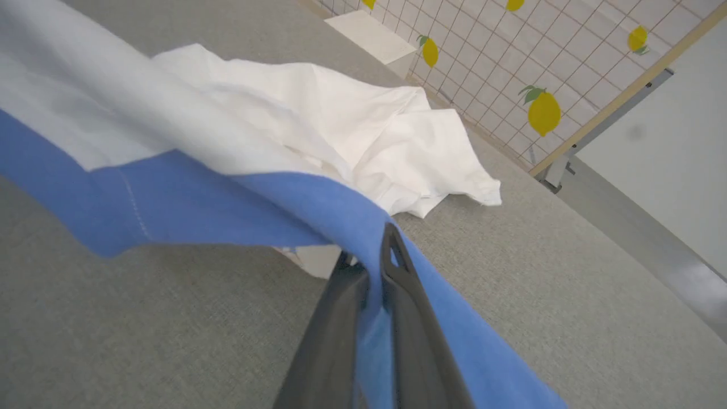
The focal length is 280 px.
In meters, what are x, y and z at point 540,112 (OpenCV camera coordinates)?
(0.440, -0.222, 0.674)

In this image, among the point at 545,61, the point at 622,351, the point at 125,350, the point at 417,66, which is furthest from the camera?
the point at 417,66

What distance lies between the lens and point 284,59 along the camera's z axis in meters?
0.278

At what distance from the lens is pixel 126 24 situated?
250 millimetres

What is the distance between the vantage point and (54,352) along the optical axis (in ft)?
0.427

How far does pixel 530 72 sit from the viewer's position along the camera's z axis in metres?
0.641

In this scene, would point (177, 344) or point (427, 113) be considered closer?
point (177, 344)

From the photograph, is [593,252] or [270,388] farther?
[593,252]

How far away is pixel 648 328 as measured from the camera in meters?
0.225

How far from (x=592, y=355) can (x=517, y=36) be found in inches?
26.61

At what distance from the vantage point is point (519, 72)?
2.153ft

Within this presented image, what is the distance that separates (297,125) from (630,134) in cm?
92.3

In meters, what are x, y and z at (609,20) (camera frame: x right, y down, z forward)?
(0.473, -0.347, 0.500)

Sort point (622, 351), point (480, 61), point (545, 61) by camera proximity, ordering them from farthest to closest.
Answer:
point (480, 61) > point (545, 61) > point (622, 351)

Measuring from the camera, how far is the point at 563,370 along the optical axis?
18.2 cm

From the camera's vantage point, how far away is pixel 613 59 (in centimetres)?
52.9

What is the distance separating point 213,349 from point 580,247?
301 mm

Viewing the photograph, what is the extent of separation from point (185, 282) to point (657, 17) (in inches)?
31.01

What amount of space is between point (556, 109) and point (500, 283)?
63.5 centimetres

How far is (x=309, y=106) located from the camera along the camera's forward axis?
23.3cm

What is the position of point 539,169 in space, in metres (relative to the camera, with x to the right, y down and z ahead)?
(0.484, -0.092, 0.747)

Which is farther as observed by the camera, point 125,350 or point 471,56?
point 471,56

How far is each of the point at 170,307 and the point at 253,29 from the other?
11.08 inches
